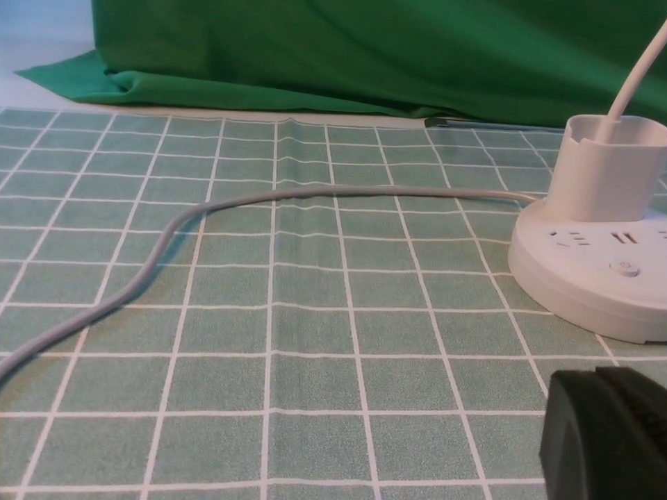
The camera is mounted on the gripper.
How far does the camera sit from pixel (465, 394)?
Answer: 33.4 centimetres
How far does the camera sit from pixel (508, 268)?
Answer: 43.5 centimetres
How far does the camera sit from pixel (88, 212)?
Answer: 46.2 centimetres
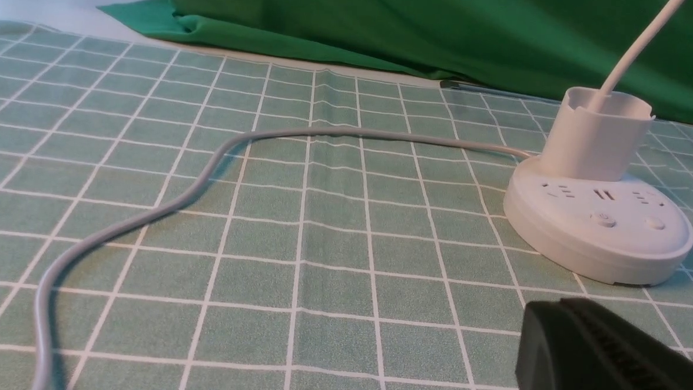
How far does the camera sit from pixel (88, 17)?
Answer: 63.8 centimetres
How far does the camera sit from pixel (569, 257)?
Answer: 37.7 centimetres
How far does the camera sit from pixel (564, 117)?
Answer: 41.0 centimetres
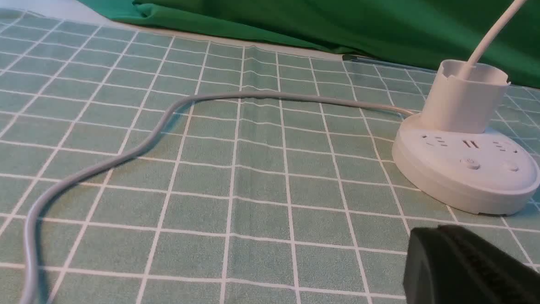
How far does the camera sit from pixel (205, 100)?
Answer: 47.4 centimetres
How far does the camera sit from pixel (123, 275)?
Answer: 27.7 centimetres
How far does the camera sit from pixel (192, 270)?
Answer: 28.7 centimetres
